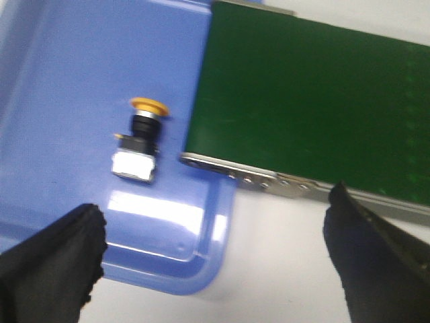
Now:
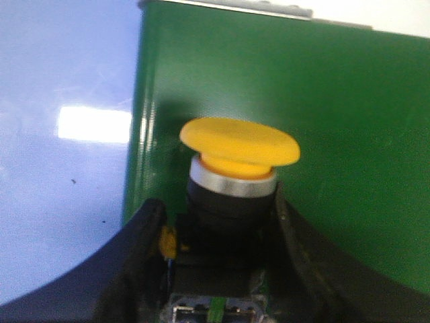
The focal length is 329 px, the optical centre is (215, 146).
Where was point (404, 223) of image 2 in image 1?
[355, 124]
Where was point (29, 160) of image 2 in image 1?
[136, 96]
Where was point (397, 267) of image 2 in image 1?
[351, 149]
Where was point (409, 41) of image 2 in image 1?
[355, 33]
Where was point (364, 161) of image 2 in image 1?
[329, 87]
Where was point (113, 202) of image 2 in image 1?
[178, 126]
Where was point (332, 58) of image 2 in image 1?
[312, 36]
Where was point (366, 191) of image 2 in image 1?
[330, 103]
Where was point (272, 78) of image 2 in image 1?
[279, 41]
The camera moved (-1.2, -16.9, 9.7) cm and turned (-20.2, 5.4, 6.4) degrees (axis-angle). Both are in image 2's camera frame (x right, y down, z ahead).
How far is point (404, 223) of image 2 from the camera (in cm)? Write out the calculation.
Match in image 1: (355, 124)
Lens distortion: small
Corrected for the turn = (355, 124) rotated by (20.2, -5.4, -6.4) degrees = (321, -13)
Disparity in y = -13 - 223 = -236 px
Pixels from centre = -13 - 146 = -159 px
Depth = (focal length * move down - pixels from centre * move ahead) / disparity = (329 * (-16.9) - (-159) * 9.7) / (-236) = (-5560.1 - (-1542.3)) / (-236) = -4017.8 / (-236) = 17.0 cm
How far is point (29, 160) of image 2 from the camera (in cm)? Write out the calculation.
Match in image 1: (136, 96)
Lens distortion: small
Corrected for the turn = (136, 96) rotated by (20.2, -5.4, -6.4) degrees = (77, -26)
Disparity in y = -26 - 160 = -186 px
Pixels from centre = -26 - 146 = -172 px
Depth = (focal length * move down - pixels from centre * move ahead) / disparity = (329 * (-16.9) - (-172) * 9.7) / (-186) = (-5560.1 - (-1668.4)) / (-186) = -3891.7 / (-186) = 20.9 cm
